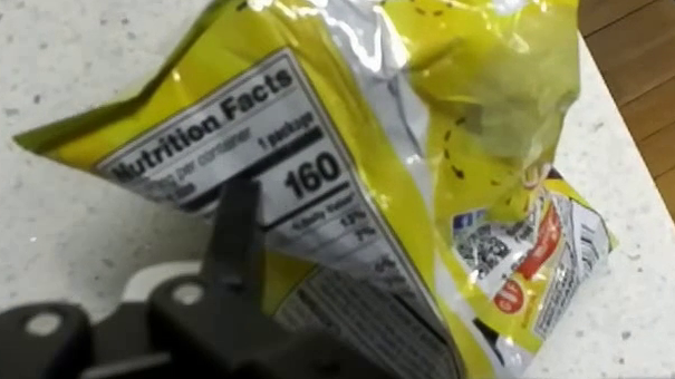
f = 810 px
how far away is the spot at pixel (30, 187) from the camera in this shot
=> Roughly 22 cm.
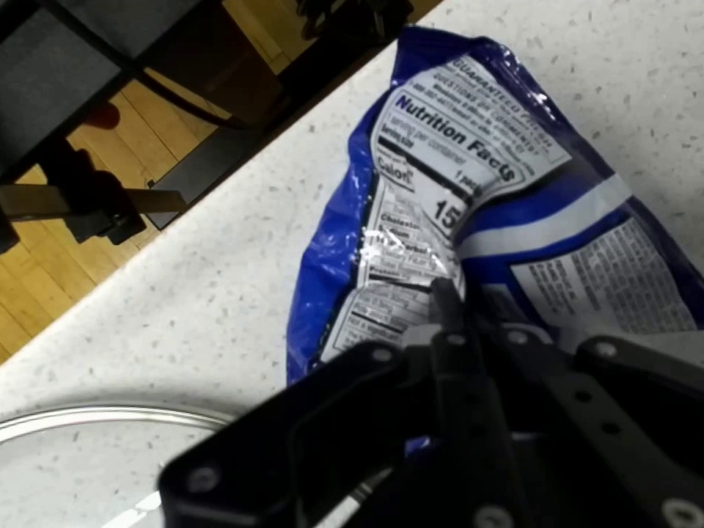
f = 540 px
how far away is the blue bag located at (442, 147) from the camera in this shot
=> Roughly 15 cm.
